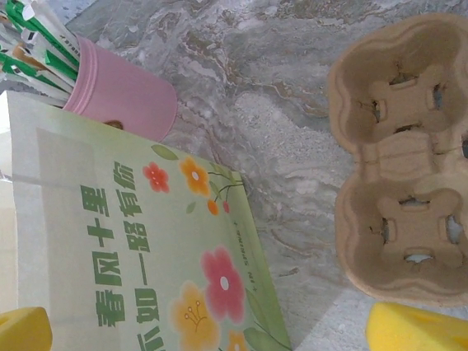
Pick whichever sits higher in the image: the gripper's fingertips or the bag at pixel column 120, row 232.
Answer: the bag at pixel column 120, row 232
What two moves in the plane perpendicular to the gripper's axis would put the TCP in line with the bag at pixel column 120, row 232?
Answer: left 0.056m, then down 0.038m
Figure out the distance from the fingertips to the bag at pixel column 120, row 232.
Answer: 0.130m
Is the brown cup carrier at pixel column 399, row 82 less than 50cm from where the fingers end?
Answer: yes
